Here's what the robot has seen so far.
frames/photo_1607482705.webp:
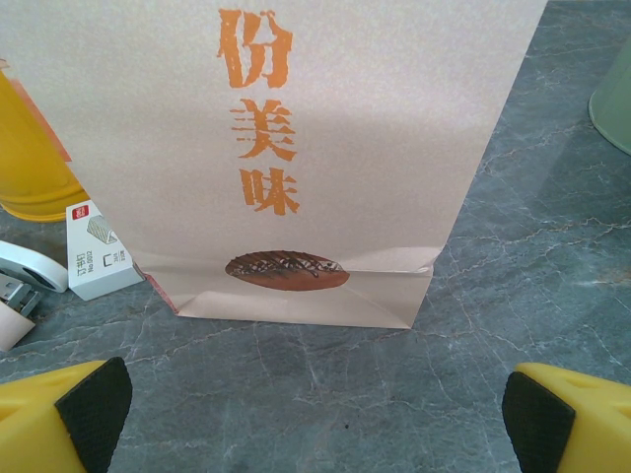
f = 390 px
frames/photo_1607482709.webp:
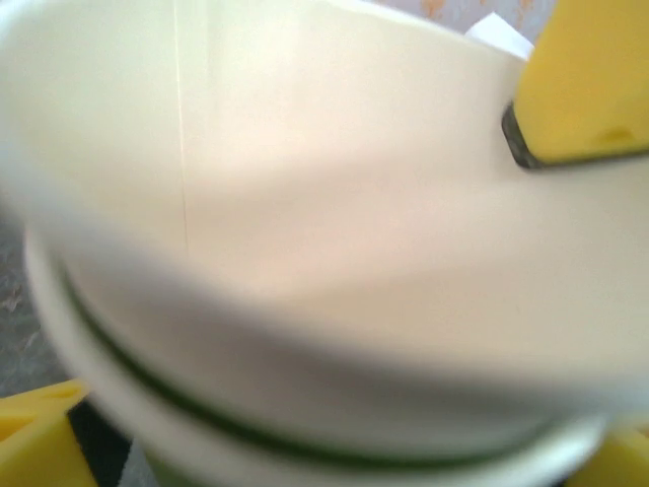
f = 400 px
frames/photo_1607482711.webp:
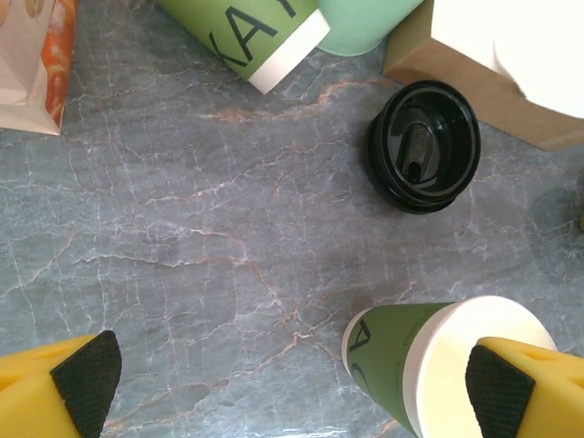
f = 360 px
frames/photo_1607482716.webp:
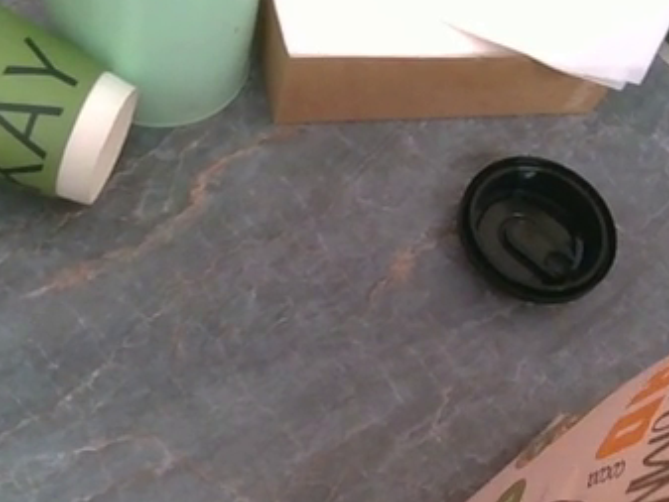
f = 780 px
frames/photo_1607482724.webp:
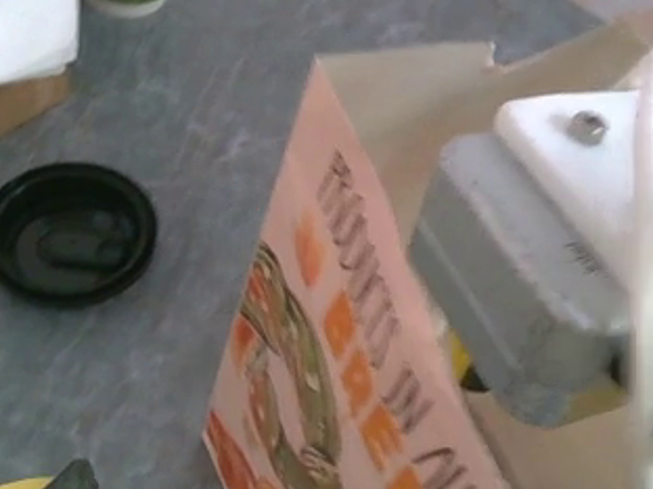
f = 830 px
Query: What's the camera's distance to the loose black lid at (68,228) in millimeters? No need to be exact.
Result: 464
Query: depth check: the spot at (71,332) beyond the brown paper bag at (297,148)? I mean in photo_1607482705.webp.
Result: Yep.
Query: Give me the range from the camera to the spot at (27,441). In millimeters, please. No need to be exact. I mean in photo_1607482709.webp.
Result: 63
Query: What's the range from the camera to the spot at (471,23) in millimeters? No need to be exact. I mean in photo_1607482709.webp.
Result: 490
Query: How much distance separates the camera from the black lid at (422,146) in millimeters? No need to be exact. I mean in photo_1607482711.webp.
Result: 278
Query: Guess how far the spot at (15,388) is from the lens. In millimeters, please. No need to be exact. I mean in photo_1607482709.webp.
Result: 203
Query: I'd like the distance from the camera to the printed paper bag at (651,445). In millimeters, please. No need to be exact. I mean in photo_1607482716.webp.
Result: 147
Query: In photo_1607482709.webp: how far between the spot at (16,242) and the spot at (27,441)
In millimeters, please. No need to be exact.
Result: 268
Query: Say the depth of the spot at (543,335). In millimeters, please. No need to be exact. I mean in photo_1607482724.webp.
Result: 103
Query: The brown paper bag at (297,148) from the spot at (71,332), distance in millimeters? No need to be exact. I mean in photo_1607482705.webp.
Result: 155
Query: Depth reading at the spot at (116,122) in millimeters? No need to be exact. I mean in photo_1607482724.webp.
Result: 521
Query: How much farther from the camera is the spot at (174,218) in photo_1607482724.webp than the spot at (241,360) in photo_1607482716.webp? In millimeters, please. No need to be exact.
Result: 109
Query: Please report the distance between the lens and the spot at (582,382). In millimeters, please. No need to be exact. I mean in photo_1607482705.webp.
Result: 78
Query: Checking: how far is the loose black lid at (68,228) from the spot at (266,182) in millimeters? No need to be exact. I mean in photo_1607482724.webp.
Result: 125
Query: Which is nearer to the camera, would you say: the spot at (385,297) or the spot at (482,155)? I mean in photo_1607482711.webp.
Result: spot at (385,297)
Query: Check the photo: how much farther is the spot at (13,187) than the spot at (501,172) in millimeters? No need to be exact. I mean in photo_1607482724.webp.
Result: 336
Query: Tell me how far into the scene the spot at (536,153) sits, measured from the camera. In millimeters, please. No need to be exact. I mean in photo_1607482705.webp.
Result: 237
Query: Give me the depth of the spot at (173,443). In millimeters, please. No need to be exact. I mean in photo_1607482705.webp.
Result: 149
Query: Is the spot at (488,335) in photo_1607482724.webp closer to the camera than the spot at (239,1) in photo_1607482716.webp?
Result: Yep.
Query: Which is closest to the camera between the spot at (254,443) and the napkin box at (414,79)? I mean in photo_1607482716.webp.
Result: spot at (254,443)
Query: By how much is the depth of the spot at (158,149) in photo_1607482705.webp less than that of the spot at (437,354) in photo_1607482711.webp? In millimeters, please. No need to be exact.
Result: 67
